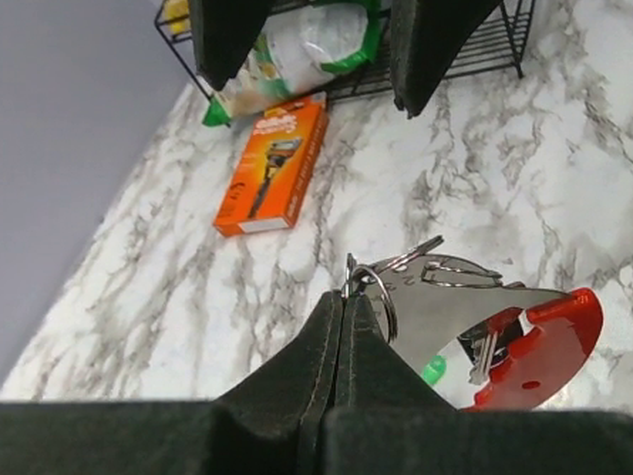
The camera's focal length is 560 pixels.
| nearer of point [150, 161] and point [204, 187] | Point [204, 187]. |
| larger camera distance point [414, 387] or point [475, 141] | Point [475, 141]. |
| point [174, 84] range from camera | 98.3 cm. |
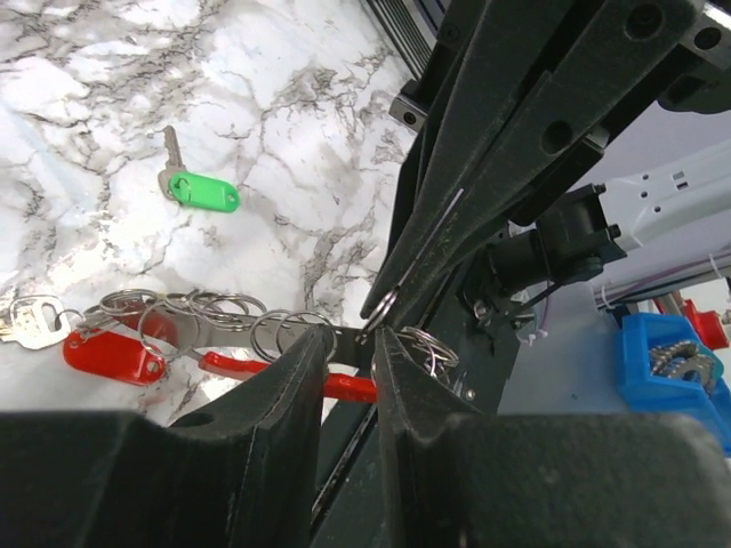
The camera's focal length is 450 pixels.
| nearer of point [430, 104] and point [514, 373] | Point [430, 104]. |
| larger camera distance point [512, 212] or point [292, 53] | Point [292, 53]. |
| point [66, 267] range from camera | 22.3 cm. |
